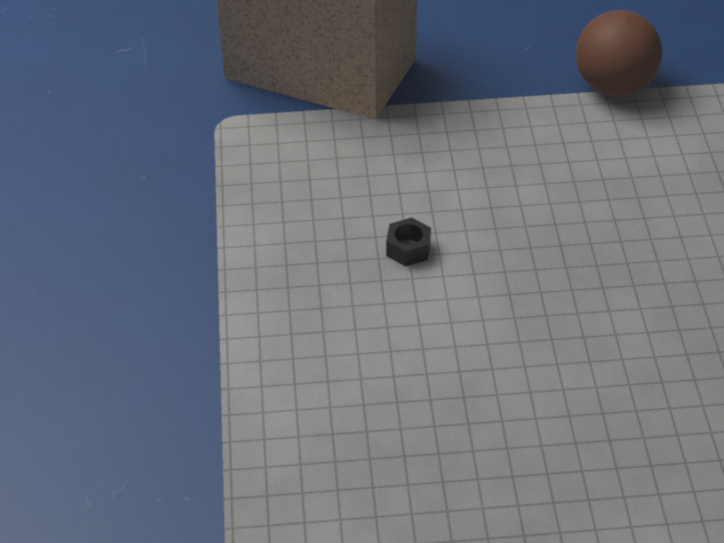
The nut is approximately 0.8 inches in width.
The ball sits 28.4 inches from the camera.
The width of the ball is 1.7 inches.
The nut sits 26.8 inches from the camera.
